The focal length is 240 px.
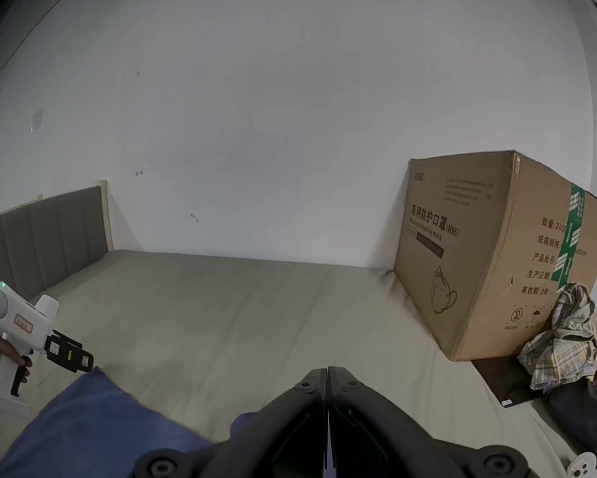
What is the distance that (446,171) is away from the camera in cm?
58.6

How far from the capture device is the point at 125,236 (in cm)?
109.8

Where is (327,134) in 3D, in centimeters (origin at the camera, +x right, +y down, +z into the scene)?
(10.5, -42.3, 90.0)

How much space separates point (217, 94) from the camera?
892 mm

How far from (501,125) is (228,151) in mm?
1262

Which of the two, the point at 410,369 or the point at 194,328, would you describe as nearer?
the point at 410,369

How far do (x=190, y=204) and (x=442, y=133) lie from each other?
1.15 meters

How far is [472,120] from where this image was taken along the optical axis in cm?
79.3

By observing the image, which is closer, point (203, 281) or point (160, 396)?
point (160, 396)

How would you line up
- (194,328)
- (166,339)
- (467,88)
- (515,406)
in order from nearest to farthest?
(515,406)
(166,339)
(194,328)
(467,88)

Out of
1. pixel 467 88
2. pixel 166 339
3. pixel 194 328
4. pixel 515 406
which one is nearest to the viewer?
pixel 515 406

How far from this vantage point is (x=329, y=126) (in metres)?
0.89

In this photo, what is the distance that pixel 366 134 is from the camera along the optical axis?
88.3cm

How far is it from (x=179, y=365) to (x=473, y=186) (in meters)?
0.77

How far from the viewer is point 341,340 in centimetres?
52.3

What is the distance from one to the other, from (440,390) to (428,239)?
0.47m

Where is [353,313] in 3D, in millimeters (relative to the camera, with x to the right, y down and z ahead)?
(154, 212, 640)

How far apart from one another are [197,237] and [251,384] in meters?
0.82

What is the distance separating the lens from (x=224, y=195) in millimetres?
1003

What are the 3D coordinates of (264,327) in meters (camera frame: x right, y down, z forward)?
(-0.089, 0.218, 0.562)

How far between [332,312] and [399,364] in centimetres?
25.3

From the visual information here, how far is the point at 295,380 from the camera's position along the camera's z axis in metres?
0.40

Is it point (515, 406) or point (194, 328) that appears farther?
point (194, 328)
